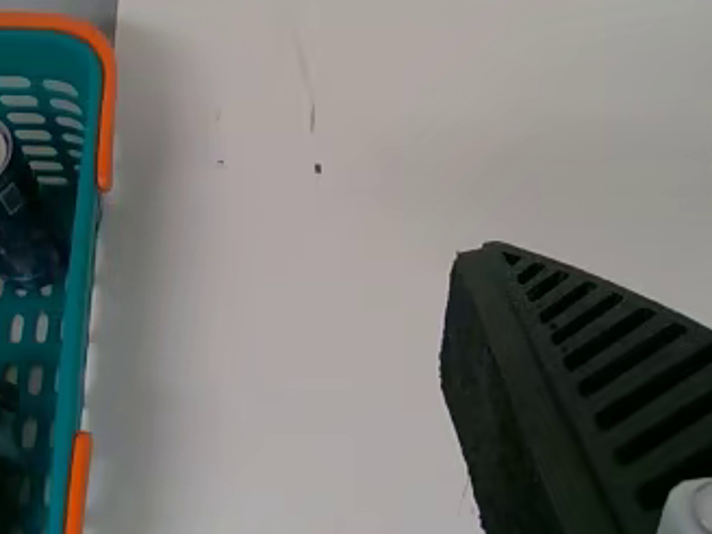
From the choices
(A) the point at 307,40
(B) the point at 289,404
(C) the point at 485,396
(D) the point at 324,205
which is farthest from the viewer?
(A) the point at 307,40

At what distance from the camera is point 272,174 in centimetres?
49.9

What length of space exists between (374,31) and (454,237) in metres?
0.151

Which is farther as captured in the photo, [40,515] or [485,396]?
[40,515]

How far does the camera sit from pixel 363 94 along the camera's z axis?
0.524m

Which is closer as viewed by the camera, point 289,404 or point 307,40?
point 289,404

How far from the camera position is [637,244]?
19.54 inches

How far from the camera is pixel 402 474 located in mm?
440

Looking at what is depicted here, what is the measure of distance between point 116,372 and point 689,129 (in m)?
0.365

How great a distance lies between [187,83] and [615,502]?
0.479m

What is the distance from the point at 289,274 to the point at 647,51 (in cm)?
27.3

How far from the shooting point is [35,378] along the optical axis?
0.580 metres

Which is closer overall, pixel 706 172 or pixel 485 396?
pixel 485 396

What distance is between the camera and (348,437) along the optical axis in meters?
0.445

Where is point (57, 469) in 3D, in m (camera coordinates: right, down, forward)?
(-0.129, 0.088, 0.363)

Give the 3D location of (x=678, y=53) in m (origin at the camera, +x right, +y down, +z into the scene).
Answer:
(0.203, -0.136, 0.549)

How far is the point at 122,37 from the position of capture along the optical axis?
53.0cm

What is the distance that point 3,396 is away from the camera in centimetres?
52.6

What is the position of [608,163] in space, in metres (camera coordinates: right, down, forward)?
(0.148, -0.062, 0.515)

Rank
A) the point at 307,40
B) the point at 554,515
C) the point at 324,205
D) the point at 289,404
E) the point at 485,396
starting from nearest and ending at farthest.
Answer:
the point at 554,515 < the point at 485,396 < the point at 289,404 < the point at 324,205 < the point at 307,40

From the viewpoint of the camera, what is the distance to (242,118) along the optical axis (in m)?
0.513

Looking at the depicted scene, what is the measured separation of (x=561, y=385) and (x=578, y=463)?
1.1 cm

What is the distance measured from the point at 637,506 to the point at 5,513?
518mm
